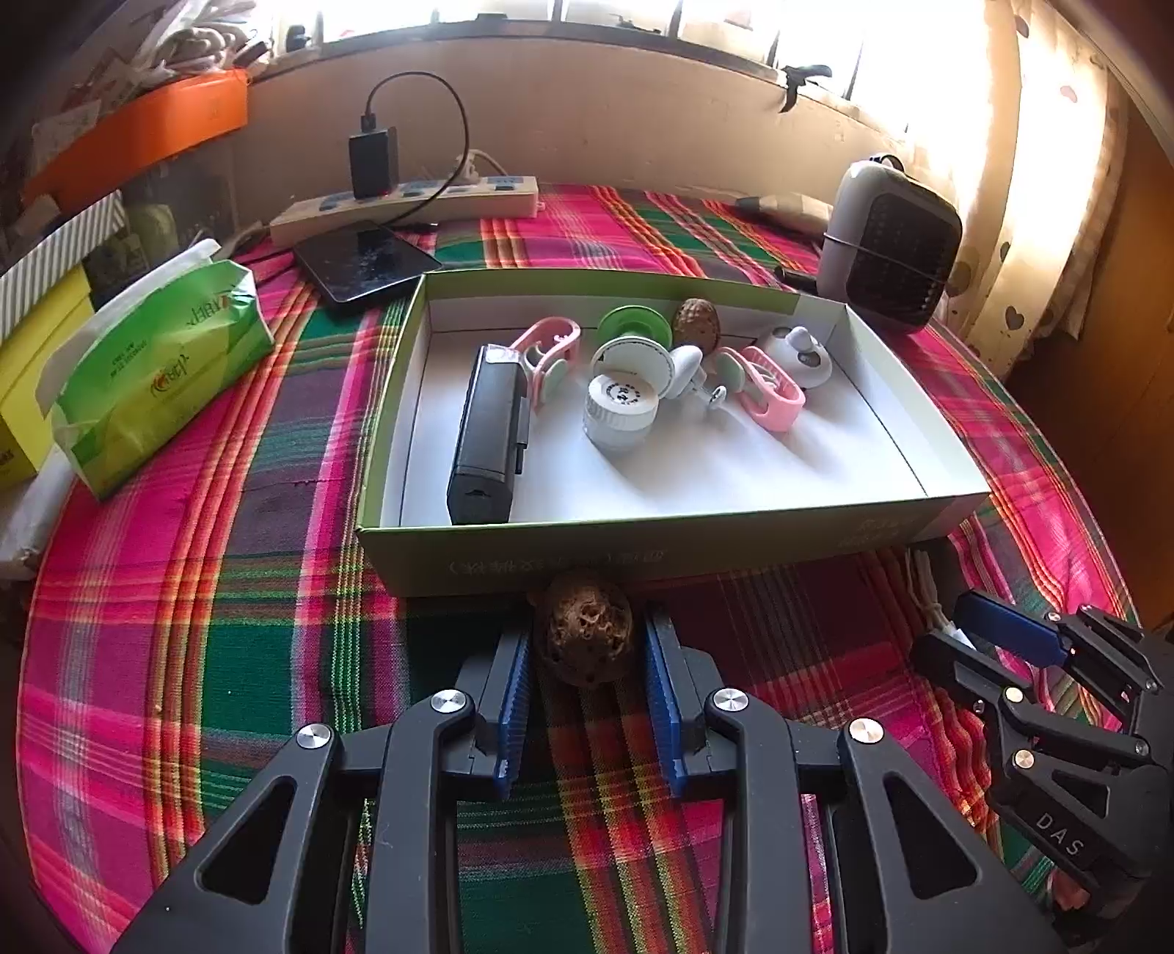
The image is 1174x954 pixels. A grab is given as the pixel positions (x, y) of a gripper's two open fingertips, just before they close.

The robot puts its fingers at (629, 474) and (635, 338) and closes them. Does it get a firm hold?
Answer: Yes

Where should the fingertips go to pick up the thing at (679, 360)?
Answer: [[565, 343], [692, 440]]

